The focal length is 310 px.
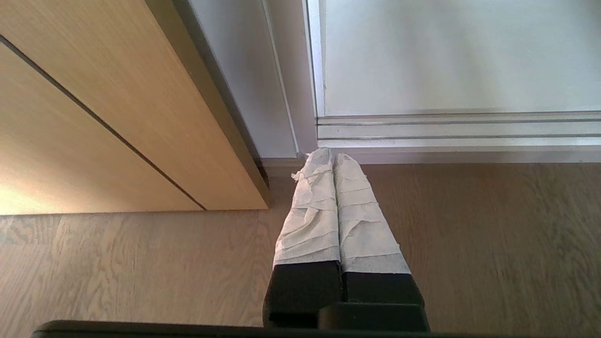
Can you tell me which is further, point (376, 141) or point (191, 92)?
point (376, 141)

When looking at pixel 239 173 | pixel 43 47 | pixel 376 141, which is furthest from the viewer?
pixel 376 141

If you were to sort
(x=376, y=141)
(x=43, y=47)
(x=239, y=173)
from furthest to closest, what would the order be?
1. (x=376, y=141)
2. (x=239, y=173)
3. (x=43, y=47)

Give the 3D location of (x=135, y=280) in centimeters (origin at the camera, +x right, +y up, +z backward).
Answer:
(-36.6, -23.8, -68.2)

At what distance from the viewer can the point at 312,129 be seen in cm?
64.7

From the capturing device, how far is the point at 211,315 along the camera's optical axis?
63.4 cm

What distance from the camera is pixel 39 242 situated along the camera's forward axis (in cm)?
75.0

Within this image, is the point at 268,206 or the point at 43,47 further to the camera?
the point at 268,206

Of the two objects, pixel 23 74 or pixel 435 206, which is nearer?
pixel 23 74

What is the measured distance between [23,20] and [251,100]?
1.009ft

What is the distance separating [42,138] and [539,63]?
106.4 cm

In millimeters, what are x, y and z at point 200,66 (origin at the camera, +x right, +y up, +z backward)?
(-114, 122, -354)

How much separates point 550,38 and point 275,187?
822mm

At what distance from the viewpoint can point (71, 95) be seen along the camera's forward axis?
0.353 meters

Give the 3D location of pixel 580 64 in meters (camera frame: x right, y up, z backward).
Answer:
(0.701, 0.273, -0.769)

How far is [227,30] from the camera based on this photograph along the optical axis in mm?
403

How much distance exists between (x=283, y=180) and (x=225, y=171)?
25.4 cm

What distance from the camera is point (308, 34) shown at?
44.3 cm

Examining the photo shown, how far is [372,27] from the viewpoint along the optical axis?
34.62 inches

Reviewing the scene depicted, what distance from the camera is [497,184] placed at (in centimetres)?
73.2

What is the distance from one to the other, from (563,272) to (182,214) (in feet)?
2.774

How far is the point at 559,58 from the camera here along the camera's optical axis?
2.562 feet

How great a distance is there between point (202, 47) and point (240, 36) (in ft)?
0.181
